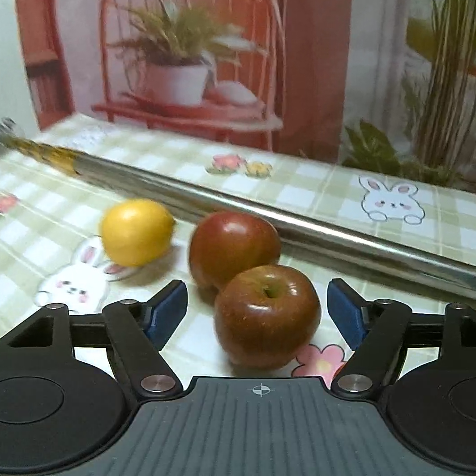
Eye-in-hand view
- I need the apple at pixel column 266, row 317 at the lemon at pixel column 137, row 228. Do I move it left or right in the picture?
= left
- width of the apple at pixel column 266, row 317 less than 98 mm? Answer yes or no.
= Yes.
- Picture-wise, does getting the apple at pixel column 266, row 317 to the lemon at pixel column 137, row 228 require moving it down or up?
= up
